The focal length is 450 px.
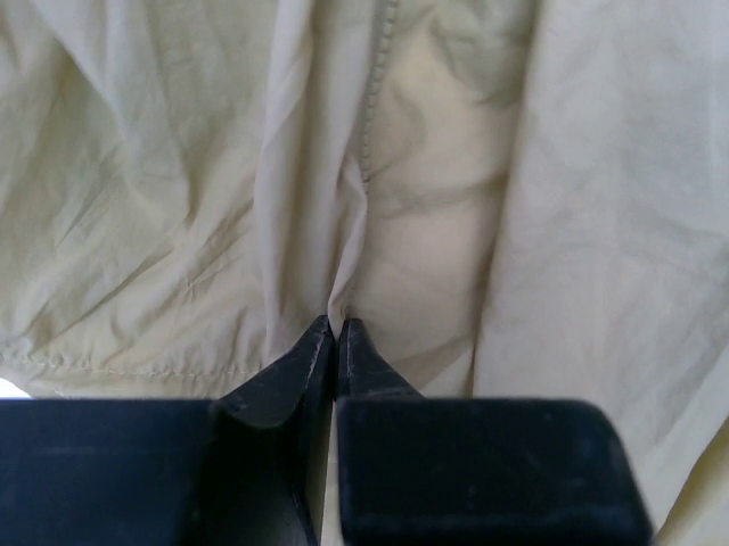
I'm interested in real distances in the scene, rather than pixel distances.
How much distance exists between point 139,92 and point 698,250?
6.00 inches

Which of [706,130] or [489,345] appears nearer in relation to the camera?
[706,130]

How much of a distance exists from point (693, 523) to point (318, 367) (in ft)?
0.438

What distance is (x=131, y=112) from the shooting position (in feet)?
0.404

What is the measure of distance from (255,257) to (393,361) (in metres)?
0.055

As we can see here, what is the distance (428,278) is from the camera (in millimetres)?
133

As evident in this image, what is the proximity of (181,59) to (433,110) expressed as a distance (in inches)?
2.72

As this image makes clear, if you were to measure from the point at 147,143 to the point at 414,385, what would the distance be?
0.361 ft

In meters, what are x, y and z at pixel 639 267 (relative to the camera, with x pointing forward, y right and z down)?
(0.117, 0.075, -0.002)

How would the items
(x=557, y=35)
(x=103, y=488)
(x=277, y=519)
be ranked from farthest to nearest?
(x=557, y=35), (x=277, y=519), (x=103, y=488)

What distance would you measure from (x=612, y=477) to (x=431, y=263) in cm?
10.2

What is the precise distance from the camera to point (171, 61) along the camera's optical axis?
0.119 metres

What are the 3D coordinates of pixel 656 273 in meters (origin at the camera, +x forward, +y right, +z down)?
(0.117, 0.079, -0.001)

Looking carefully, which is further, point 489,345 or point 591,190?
point 489,345

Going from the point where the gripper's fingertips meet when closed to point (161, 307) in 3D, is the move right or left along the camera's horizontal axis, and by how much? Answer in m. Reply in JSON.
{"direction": "left", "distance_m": 0.059}

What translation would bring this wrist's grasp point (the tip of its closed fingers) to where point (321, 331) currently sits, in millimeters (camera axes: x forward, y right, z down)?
(-22, -4, -1)

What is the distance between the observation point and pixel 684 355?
120 mm

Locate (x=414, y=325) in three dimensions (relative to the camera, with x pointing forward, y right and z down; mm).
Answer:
(140, 18, 15)

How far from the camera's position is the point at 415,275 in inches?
5.25

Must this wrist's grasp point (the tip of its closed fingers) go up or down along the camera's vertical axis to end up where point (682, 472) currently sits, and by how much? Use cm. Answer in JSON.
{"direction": "down", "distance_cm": 4.0}

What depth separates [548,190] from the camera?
0.108 metres

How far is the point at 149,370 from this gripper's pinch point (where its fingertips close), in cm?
6.7

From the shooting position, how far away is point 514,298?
0.412ft

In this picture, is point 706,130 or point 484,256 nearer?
point 706,130

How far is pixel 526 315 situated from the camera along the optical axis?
0.127 meters

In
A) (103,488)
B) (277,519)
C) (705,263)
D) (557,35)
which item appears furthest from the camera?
(705,263)

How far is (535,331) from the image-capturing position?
12.8 cm
